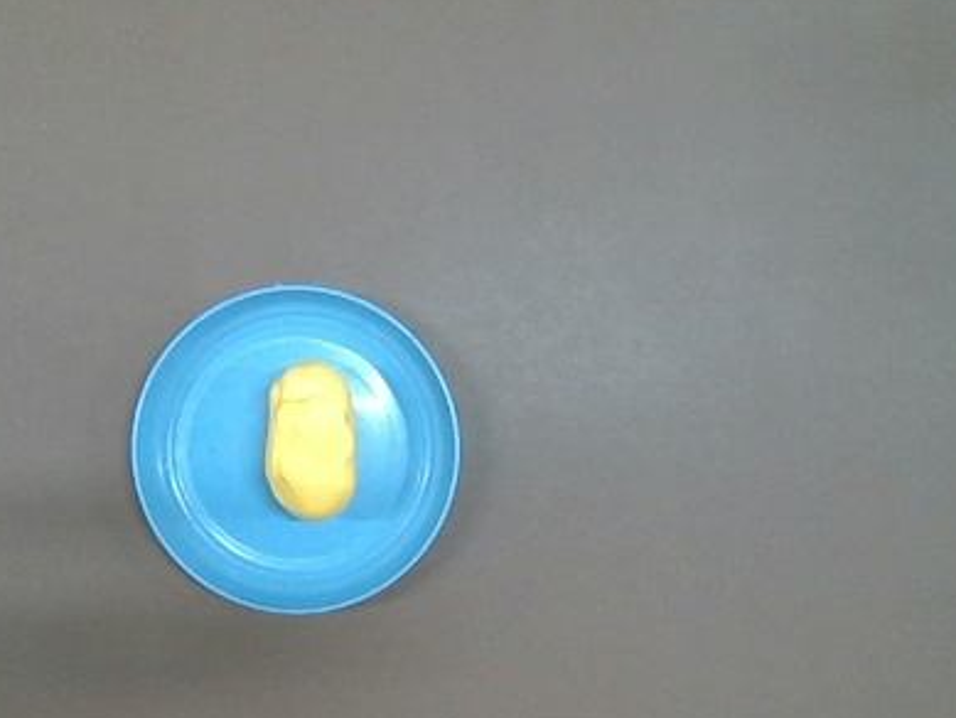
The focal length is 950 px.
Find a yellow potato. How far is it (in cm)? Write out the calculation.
Location: (308, 468)
Opposite edges: (310, 362), (310, 520)
Size in the image = 520 − 362 = 158 px
Real size ≈ 9.1 cm
Depth = focal length × real size ÷ size in the image = 950 × 9.1 ÷ 158 = 54.7 cm
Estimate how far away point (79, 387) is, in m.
0.596
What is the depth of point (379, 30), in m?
0.577
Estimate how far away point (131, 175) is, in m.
0.586
